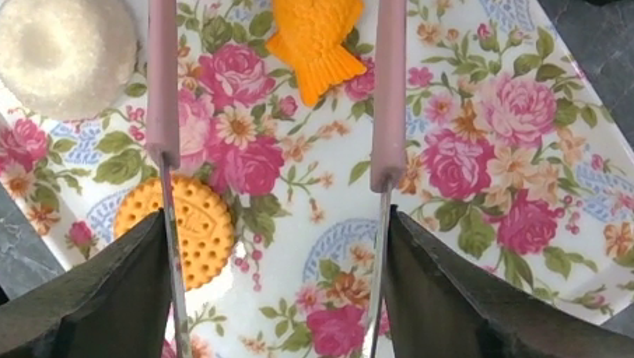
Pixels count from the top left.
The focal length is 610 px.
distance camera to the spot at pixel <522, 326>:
8.1cm.
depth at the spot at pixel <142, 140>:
24.5cm.
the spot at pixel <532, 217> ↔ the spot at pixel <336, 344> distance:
9.9cm.
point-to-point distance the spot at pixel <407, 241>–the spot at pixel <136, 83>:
16.0cm.
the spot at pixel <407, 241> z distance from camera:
12.3cm.
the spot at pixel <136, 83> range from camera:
24.3cm.
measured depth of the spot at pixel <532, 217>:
26.1cm.
